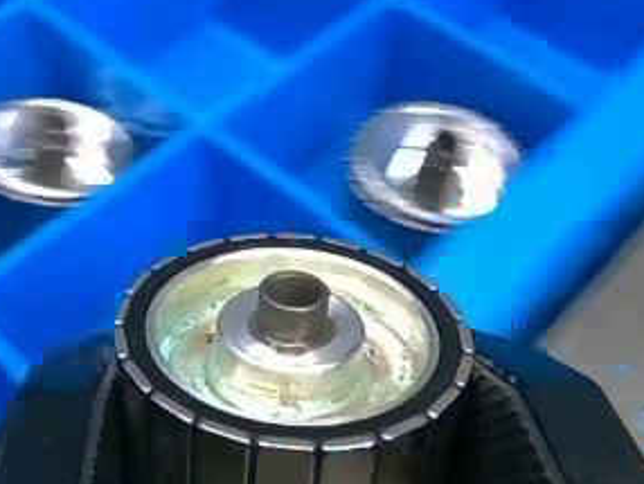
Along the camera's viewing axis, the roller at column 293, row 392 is eight centimetres out.
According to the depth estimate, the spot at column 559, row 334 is twenty-one centimetres from the camera.
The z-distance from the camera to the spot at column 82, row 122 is eighteen centimetres.
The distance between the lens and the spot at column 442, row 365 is nine centimetres.
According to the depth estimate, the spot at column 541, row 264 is fifteen centimetres from the camera.
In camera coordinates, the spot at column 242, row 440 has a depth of eight centimetres.
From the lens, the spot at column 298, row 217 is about sixteen centimetres away.
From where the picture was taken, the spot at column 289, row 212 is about sixteen centimetres away.
